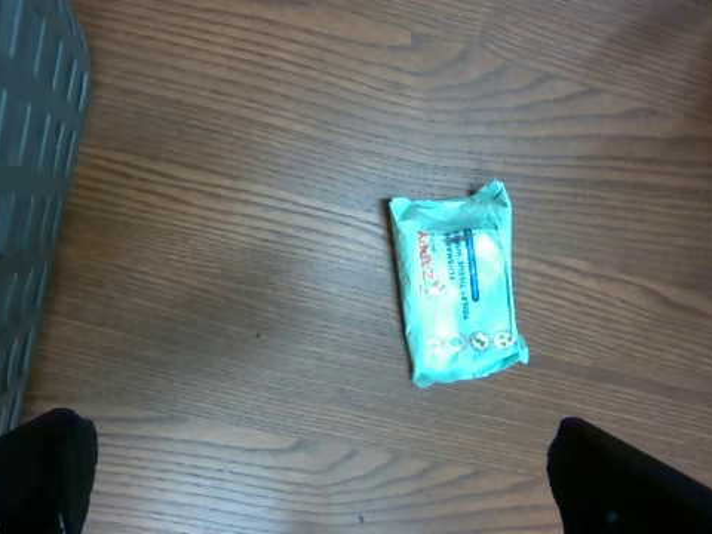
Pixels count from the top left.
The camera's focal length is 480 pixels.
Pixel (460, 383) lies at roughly 0.350 m from the camera.
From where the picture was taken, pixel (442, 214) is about 0.322 m away.
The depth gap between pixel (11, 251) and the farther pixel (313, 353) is 0.123 m.
